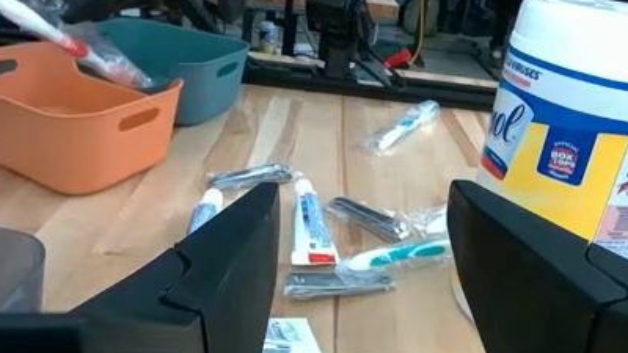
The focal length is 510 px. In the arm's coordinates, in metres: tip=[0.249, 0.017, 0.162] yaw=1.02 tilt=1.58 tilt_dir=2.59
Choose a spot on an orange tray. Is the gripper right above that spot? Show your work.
Orange tray: at (73, 131)
Spot straight below the gripper: below the image
Gap right in the image ≈ -0.200 m
Gap up in the image ≈ 0.268 m
Image right, in the arm's axes = (cos(yaw), sin(yaw)) = (cos(1.02), sin(1.02)) = (0.523, 0.852)
Image up, in the arm's axes = (-sin(yaw), cos(yaw)) = (-0.852, 0.523)
Move = gap right * image right + gap up * image up = -0.200 * (0.523, 0.852) + 0.268 * (-0.852, 0.523) = (-0.333, -0.030) m
Goal = tip + move = (0.249, 0.017) + (-0.333, -0.030) = (-0.084, -0.013) m
Length of the move = sqrt((-0.333)^2 + (-0.030)^2) = 0.334 m
Lined up (within 0.02 m)? 0.334 >= 0.02, so no
